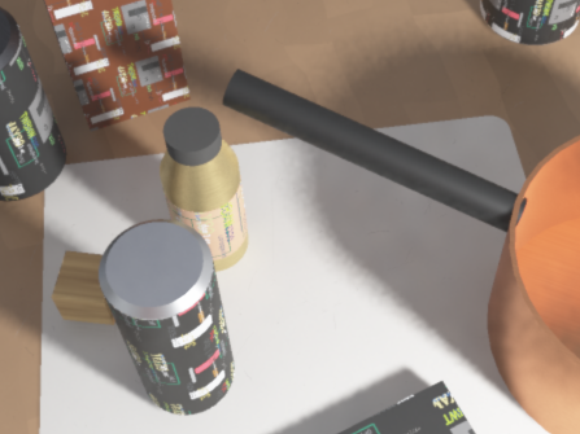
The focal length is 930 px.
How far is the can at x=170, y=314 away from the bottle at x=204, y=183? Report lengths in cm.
10.4
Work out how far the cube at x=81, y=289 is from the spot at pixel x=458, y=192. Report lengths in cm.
22.3
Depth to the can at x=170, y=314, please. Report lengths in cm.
42.2
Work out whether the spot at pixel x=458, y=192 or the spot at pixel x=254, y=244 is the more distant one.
spot at pixel x=254, y=244
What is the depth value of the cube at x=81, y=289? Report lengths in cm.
54.3
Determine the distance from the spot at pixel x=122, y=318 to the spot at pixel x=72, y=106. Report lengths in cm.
26.6
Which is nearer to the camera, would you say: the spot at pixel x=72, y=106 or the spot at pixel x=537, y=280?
spot at pixel x=537, y=280
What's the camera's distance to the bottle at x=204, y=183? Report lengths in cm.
50.5
